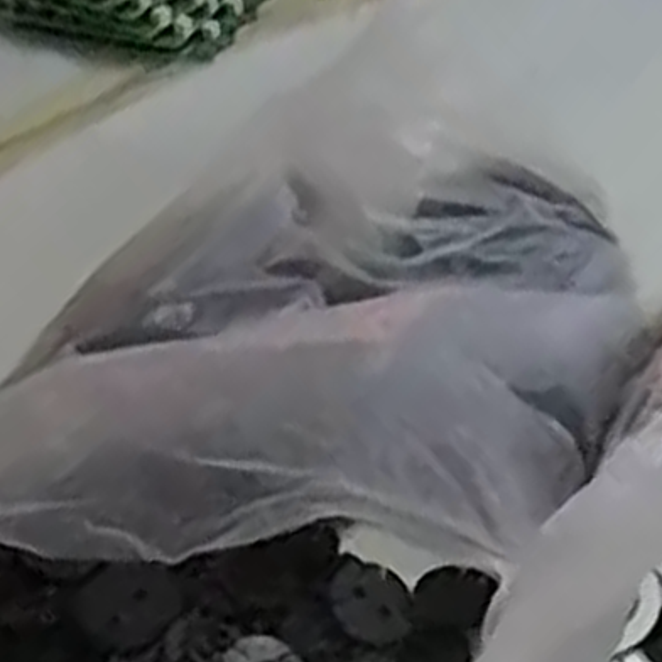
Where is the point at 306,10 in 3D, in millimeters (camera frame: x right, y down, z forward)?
(-13, -165, 687)

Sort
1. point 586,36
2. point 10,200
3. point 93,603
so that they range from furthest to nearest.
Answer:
point 586,36
point 10,200
point 93,603

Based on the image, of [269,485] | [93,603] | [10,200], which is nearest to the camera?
[269,485]

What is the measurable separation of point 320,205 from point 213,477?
196mm

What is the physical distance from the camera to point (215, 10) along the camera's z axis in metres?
0.68

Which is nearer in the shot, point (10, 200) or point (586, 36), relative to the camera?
point (10, 200)

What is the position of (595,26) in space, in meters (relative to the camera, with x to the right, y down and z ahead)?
(0.133, -0.154, 0.677)

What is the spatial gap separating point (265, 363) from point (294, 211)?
0.579 ft

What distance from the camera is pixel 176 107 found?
0.63 metres

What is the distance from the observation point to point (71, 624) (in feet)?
1.32

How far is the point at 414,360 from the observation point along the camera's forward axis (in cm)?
35.1

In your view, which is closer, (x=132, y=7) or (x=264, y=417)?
(x=264, y=417)

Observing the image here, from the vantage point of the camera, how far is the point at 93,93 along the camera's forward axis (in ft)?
2.06

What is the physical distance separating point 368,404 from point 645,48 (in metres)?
0.40

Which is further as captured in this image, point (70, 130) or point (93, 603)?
point (70, 130)

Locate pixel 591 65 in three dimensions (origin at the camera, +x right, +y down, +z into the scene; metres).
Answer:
(0.126, -0.128, 0.647)

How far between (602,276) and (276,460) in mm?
200

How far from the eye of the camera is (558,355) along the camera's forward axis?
40.4 cm

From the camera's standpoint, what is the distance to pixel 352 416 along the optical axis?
327 millimetres

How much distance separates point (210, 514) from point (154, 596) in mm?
82

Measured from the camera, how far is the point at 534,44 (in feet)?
2.13

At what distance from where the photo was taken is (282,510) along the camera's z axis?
0.33 meters

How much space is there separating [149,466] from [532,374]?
0.389 ft
